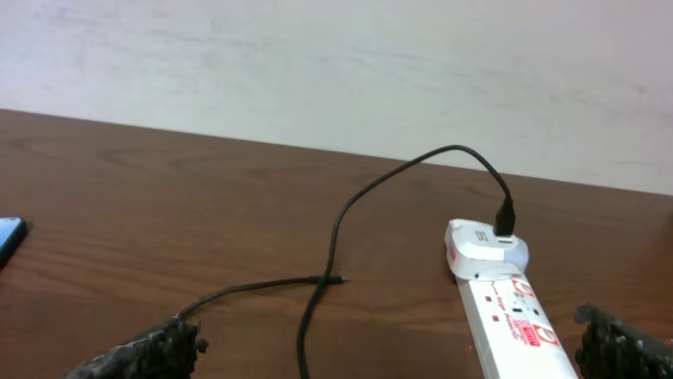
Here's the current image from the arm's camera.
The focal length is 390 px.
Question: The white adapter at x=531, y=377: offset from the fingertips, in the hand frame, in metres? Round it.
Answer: 0.10 meters to the right, 0.14 meters down, 0.12 meters forward.

